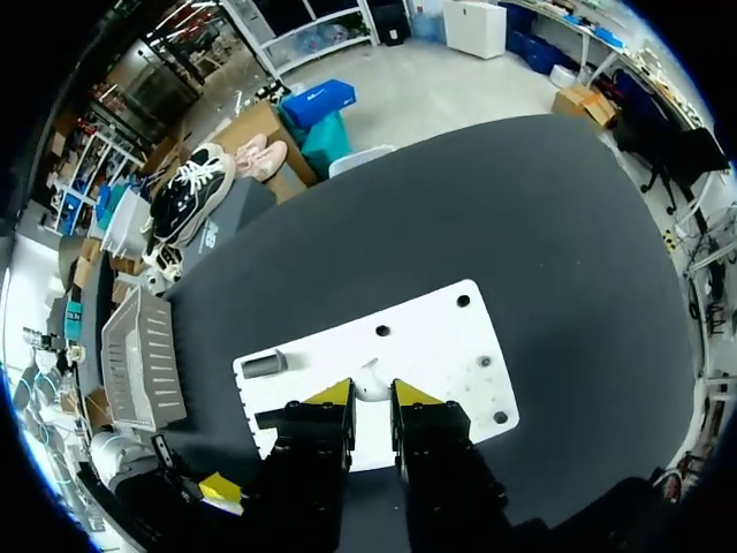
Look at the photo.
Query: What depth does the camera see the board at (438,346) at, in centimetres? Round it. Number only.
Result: 22
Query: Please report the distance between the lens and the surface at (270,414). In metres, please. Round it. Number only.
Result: 0.22
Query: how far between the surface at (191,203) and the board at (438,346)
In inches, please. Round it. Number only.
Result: 25
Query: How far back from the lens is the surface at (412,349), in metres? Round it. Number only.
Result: 0.22
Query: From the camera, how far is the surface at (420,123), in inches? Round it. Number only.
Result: 48
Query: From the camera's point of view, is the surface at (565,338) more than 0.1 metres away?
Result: Yes
